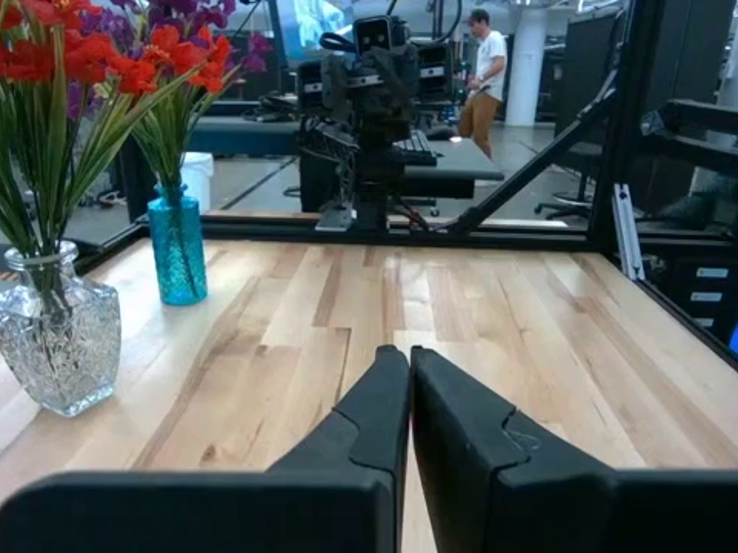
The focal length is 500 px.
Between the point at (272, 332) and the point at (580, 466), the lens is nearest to the point at (580, 466).
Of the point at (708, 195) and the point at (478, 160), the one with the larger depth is the point at (478, 160).
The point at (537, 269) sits 70 cm from the camera.
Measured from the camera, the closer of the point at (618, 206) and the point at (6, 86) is the point at (6, 86).
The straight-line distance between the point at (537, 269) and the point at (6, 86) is 61 cm.
